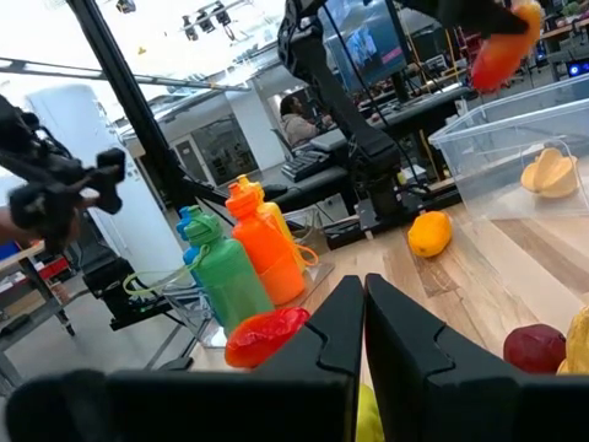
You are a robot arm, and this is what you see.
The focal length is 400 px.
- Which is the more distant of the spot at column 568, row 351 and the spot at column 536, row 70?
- The spot at column 536, row 70
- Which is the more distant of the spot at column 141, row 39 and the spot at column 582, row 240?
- The spot at column 141, row 39
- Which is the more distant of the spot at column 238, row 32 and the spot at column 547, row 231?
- The spot at column 238, row 32
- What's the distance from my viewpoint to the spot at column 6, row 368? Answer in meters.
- Approx. 3.1 meters
